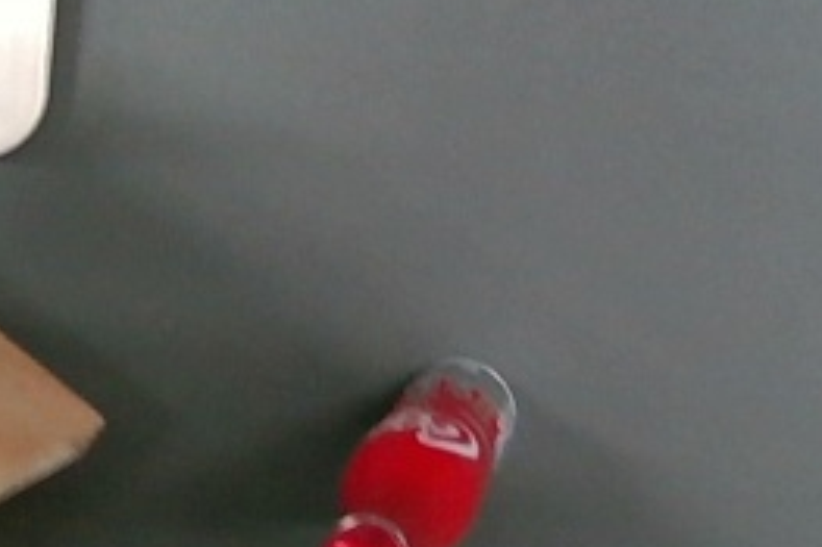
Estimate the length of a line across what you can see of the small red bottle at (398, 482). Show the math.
Actual size ≈ 5.2 cm
Opposite edges: (351, 458), (474, 520)
Size in the image = √((474 − 351)² + (520 − 458)²) = 138 px
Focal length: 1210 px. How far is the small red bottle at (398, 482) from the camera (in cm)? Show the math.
Depth = focal length × actual size / size in the image = 1210 × 5.2 / 138 = 45.6 cm
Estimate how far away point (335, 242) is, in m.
0.565
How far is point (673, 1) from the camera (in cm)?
53.0
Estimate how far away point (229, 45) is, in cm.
55.3
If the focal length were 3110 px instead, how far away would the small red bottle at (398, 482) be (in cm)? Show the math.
Depth = focal length × actual size / size in the image = 3110 × 5.2 / 138 = 117.2 cm
